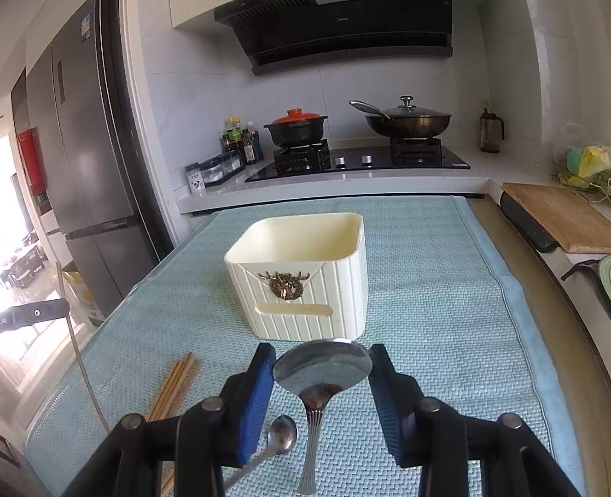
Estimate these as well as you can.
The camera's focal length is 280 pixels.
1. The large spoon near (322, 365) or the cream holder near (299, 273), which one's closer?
large spoon
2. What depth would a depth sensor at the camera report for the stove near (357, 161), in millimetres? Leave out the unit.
938
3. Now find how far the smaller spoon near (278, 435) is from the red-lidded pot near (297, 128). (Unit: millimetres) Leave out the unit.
968
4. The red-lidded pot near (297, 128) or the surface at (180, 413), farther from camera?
red-lidded pot near (297, 128)
